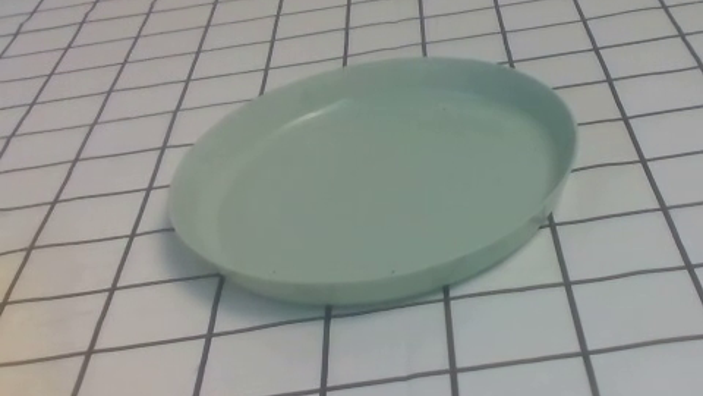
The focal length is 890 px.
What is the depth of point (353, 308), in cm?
36.7
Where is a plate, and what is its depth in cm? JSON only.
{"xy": [378, 181], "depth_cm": 43.1}
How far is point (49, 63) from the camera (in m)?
0.579
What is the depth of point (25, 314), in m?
0.391
